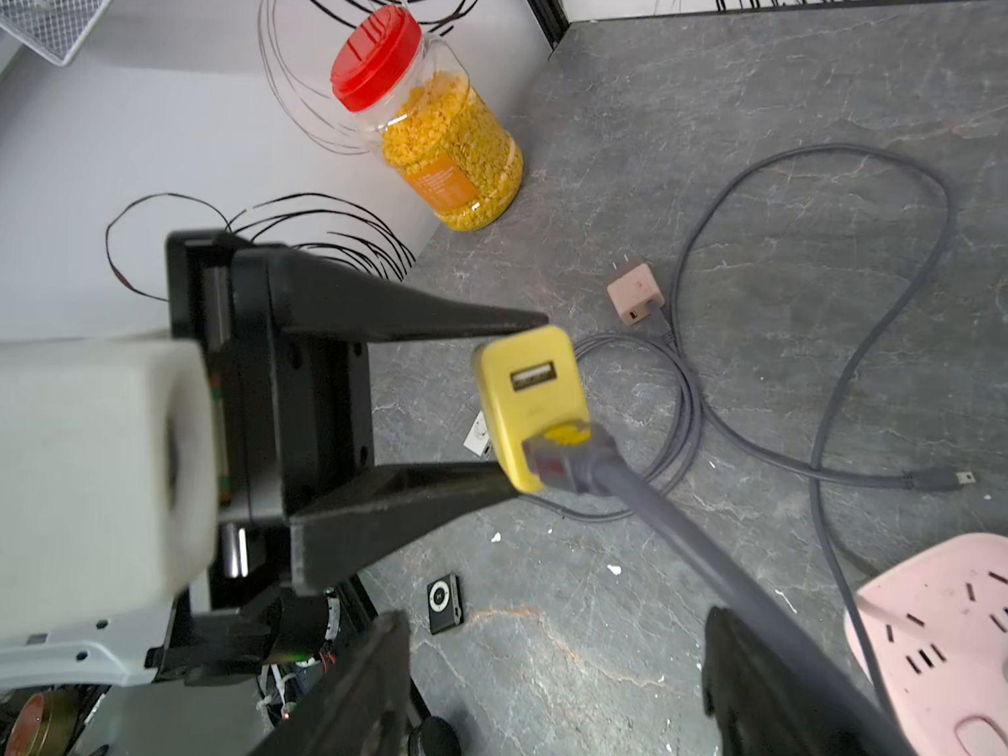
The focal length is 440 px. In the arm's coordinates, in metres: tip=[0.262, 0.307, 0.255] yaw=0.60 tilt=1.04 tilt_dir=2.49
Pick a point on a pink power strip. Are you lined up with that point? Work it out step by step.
Pink power strip: at (975, 602)
Spot straight below the gripper: (739, 639)
Gap right in the image: about 0.116 m
Gap up in the image: about 0.016 m
Image right, in the arm's axes = (cos(yaw), sin(yaw)) = (cos(0.60), sin(0.60)) = (0.825, 0.565)
Image up, in the arm's axes = (-sin(yaw), cos(yaw)) = (-0.565, 0.825)
Move = gap right * image right + gap up * image up = 0.116 * (0.825, 0.565) + 0.016 * (-0.565, 0.825) = (0.087, 0.079) m
Target = tip + move = (0.262, 0.307) + (0.087, 0.079) = (0.349, 0.386) m
Length of the move = sqrt(0.087^2 + 0.079^2) = 0.118 m
Lined up (within 0.02 m)? 0.118 >= 0.02, so no
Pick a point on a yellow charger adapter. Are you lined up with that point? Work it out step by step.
Yellow charger adapter: at (524, 368)
Spot straight below the gripper: (739, 639)
Gap right in the image: about -0.007 m
Gap up in the image: about 0.058 m
Image right, in the arm's axes = (cos(yaw), sin(yaw)) = (cos(0.60), sin(0.60)) = (0.825, 0.565)
Image up, in the arm's axes = (-sin(yaw), cos(yaw)) = (-0.565, 0.825)
Move = gap right * image right + gap up * image up = -0.007 * (0.825, 0.565) + 0.058 * (-0.565, 0.825) = (-0.039, 0.044) m
Target = tip + move = (0.262, 0.307) + (-0.039, 0.044) = (0.223, 0.351) m
Length of the move = sqrt((-0.039)^2 + 0.044^2) = 0.059 m
Lined up (within 0.02 m)? 0.059 >= 0.02, so no
